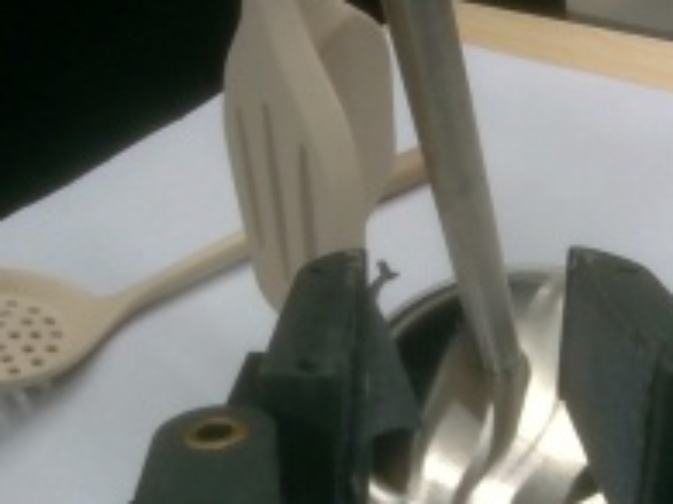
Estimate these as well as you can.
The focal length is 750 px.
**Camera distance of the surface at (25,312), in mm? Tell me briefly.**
It's about 420 mm away.

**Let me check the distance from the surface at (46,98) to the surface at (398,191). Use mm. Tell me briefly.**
Just about 715 mm.

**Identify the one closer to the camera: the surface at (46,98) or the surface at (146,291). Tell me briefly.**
The surface at (146,291) is in front.

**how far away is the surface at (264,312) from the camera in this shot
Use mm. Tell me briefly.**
Depth: 395 mm.

